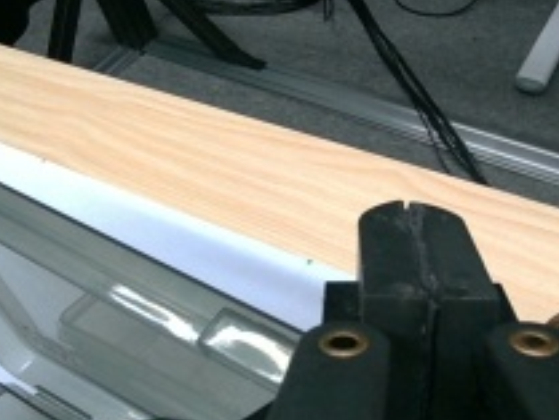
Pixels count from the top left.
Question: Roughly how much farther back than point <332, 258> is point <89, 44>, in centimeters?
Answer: Point <89, 44> is more remote from the camera than point <332, 258> by 130.3 centimeters.

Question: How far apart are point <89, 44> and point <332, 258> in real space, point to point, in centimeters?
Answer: As the crow flies, point <89, 44> to point <332, 258> is 148.4 centimeters.

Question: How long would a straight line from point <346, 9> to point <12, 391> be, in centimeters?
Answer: Point <346, 9> and point <12, 391> are 143.2 centimeters apart.

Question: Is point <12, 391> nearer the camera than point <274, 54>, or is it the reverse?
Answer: Of point <12, 391> and point <274, 54>, the camera is closer to point <12, 391>.

